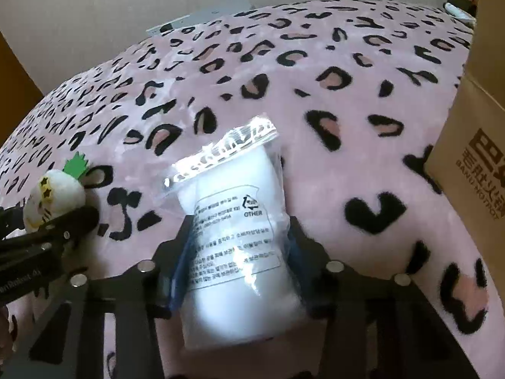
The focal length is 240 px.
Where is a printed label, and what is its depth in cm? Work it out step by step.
Position in the image: (232, 226)
Edge pixels: (195, 243), (271, 223)
Size in the image = sqrt((271 - 195)^2 + (243 - 223)^2) = 79 px
Actual size: about 3.4 cm
Depth = focal length * actual size / size in the image = 240 * 3.4 / 79 = 10.3 cm
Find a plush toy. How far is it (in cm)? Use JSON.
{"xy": [58, 192], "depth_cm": 13.1}
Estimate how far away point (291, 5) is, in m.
0.335
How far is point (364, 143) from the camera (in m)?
0.129
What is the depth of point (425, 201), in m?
0.096
